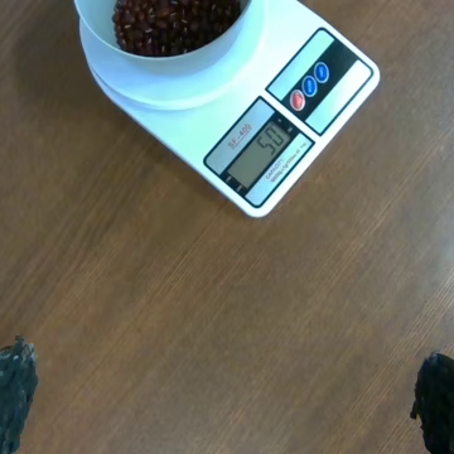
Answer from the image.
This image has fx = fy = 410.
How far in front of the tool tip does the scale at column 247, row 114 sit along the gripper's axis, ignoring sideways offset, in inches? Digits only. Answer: 9.7
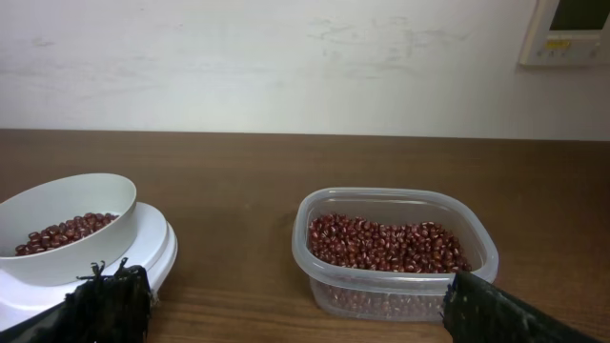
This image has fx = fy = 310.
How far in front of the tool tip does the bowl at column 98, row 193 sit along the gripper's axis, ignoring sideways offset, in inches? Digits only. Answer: 8.3
